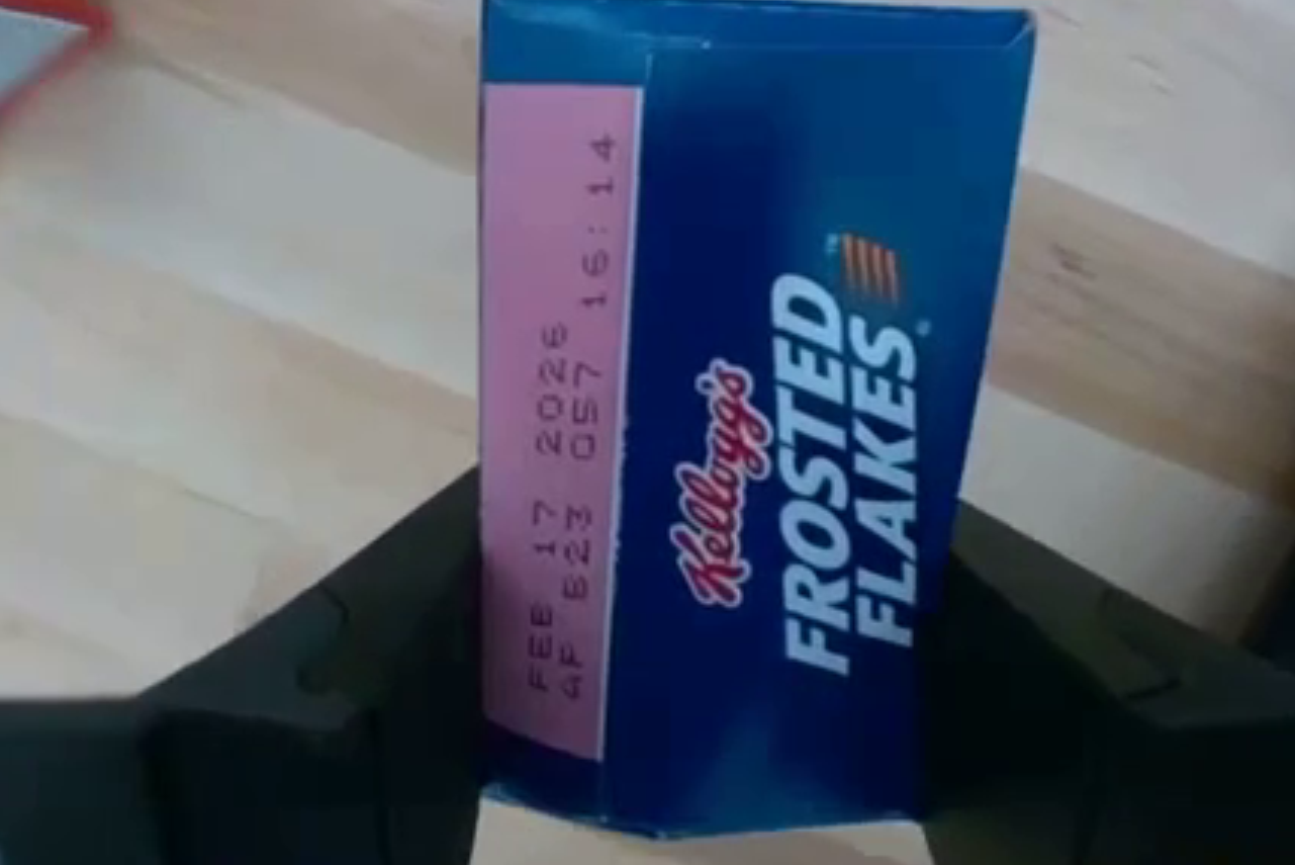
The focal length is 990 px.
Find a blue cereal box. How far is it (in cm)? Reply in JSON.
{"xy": [750, 150], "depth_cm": 7.5}
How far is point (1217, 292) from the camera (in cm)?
20.2
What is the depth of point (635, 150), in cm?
7.6
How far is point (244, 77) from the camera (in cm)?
20.1
